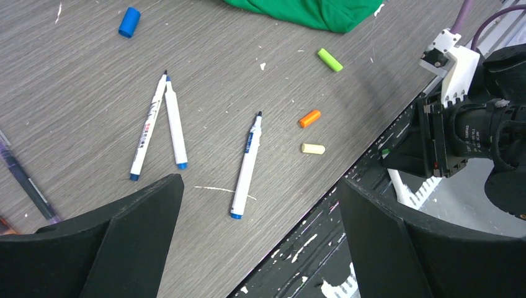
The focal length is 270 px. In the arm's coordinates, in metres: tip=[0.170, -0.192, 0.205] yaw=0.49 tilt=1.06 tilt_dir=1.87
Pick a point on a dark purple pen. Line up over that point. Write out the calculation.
Dark purple pen: pixel (15, 167)
Spot straight below the gripper: (212, 188)
Offset right in the picture ≈ -0.198 m
Offset up in the picture ≈ 0.020 m
Picture right, in the arm's axes = (cos(yaw), sin(yaw)) = (cos(0.49), sin(0.49)) = (0.882, 0.471)
Picture up, in the arm's axes = (-sin(yaw), cos(yaw)) = (-0.471, 0.882)
Move = offset right · picture right + offset up · picture up = -0.198 · (0.882, 0.471) + 0.020 · (-0.471, 0.882) = (-0.184, -0.076) m
New position = tip + move = (0.170, -0.192) + (-0.184, -0.076) = (-0.014, -0.268) m
Distance to move = √((-0.184)² + (-0.076)²) = 0.199 m
Lined up to begin with (within 0.02 m)? 0.199 ≥ 0.02, so no
